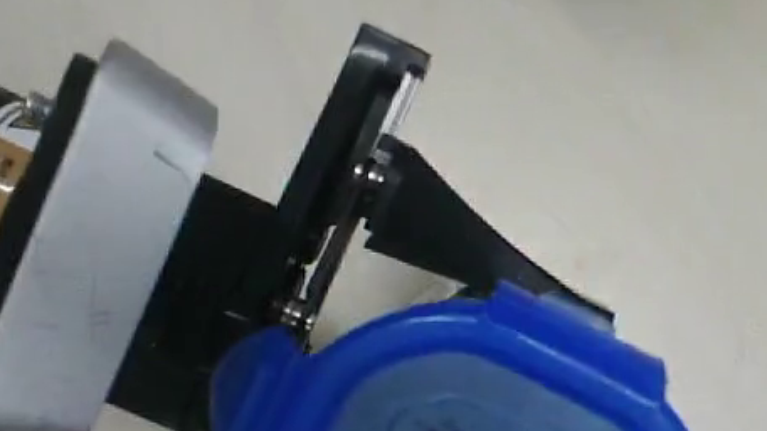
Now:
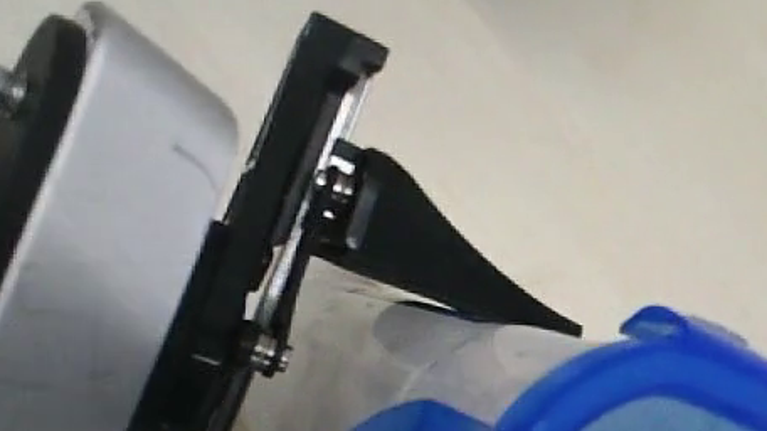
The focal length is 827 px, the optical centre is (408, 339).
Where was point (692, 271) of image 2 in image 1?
[749, 258]
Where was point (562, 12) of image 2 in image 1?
[640, 9]
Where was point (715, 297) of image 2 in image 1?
out of view
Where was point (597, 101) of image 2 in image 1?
[667, 93]
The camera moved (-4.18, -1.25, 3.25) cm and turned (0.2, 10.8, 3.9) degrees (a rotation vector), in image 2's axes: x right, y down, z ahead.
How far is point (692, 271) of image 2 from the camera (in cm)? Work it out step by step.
Same point in image 1: (749, 258)
Lens distortion: small
With the camera's turn undone = (749, 258) rotated by (-0.2, -10.8, -3.9) degrees = (572, 249)
Parallax in x = 572 - 692 = -120 px
Pixels from centre = 572 - 408 = 164 px
Depth = (focal length * move right - pixels from centre * move ahead) / parallax = (827 * (-4.18) - 164 * 3.25) / (-120) = (-3456.86 - 533) / (-120) = -3989.86 / (-120) = 33.2 cm
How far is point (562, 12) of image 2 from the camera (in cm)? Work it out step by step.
Same point in image 1: (640, 9)
Lens distortion: small
With the camera's turn undone = (640, 9) rotated by (-0.2, -10.8, -3.9) degrees = (457, 13)
Parallax in x = 457 - 562 = -105 px
Pixels from centre = 457 - 408 = 49 px
Depth = (focal length * move right - pixels from centre * move ahead) / parallax = (827 * (-4.18) - 49 * 3.25) / (-105) = (-3456.86 - 159.25) / (-105) = -3616.11 / (-105) = 34.4 cm
